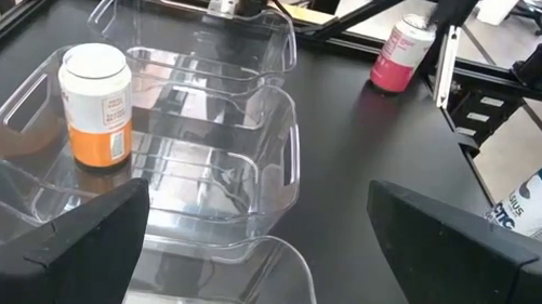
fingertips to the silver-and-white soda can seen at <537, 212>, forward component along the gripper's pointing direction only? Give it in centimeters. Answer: 18.0 cm
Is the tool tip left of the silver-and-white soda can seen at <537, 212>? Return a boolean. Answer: True
